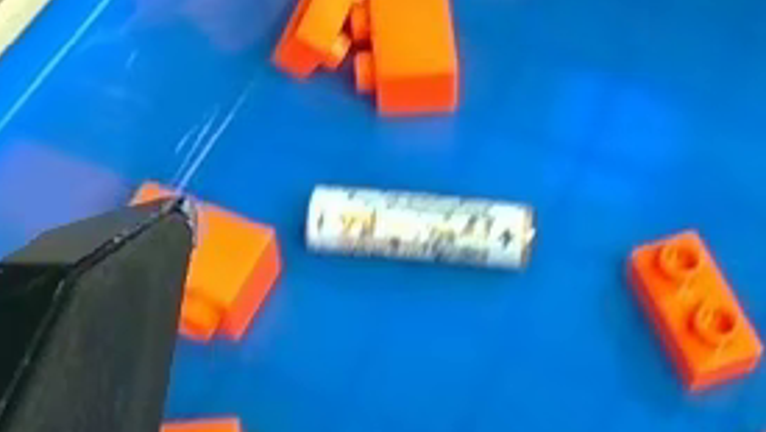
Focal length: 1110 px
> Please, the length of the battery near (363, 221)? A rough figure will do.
About 2 inches
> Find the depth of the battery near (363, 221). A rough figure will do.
About 9 inches
